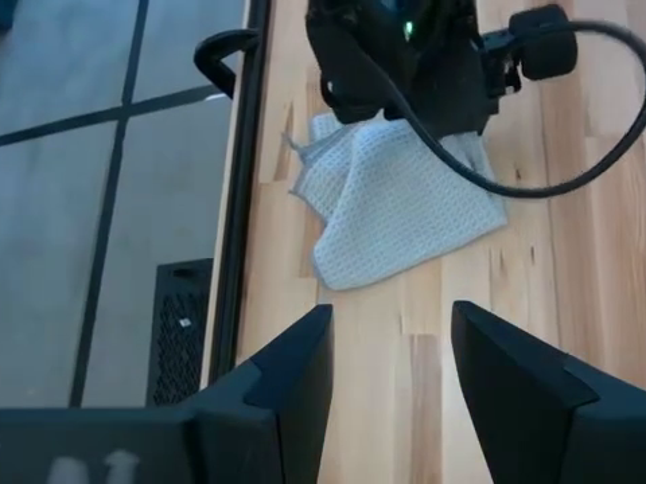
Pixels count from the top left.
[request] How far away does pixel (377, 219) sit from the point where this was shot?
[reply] 0.450 m
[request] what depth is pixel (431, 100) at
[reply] 0.297 m
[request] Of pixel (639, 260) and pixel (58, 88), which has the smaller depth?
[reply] Pixel (639, 260)
